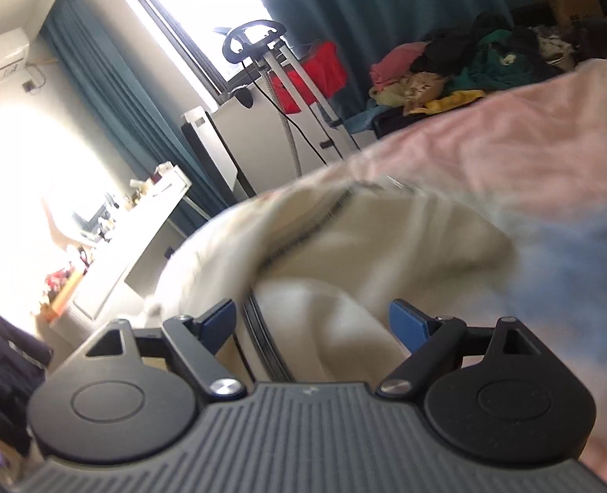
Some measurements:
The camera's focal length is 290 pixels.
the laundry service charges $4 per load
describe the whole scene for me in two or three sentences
a black gripper with blue pads on its fingers is in front of a rumpled beige cloth with dark stripes or trim, lying on a bed with pink and blue covers. behind it there's a pile of clothes, a metal-framed machine with something red hanging on it, and teal curtains by a bright window. a white desk with clutter on it is off to the left.
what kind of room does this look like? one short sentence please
it looks like a bedroom.
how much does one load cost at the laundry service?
$4 per load
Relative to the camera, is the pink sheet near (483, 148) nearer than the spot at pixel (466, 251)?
nope
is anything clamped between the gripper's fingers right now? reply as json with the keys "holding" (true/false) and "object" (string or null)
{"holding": false, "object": null}
